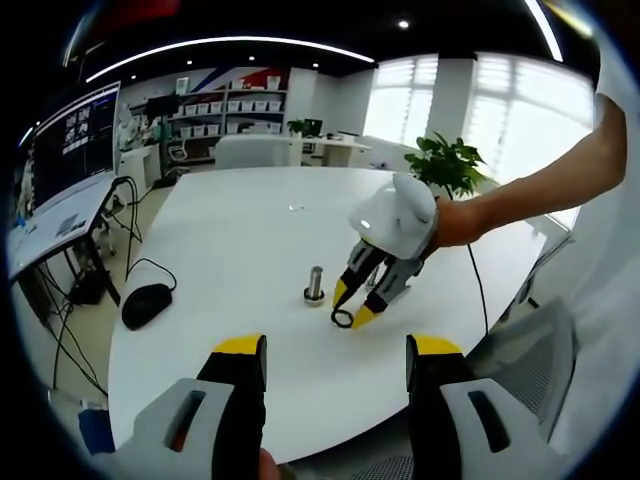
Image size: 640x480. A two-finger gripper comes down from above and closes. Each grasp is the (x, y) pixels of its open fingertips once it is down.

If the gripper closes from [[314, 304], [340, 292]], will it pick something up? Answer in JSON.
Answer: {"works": false, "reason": "misses"}

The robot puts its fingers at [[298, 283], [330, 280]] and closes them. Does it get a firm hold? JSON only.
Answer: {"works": true}

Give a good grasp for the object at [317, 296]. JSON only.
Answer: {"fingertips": [[305, 279], [325, 290]]}

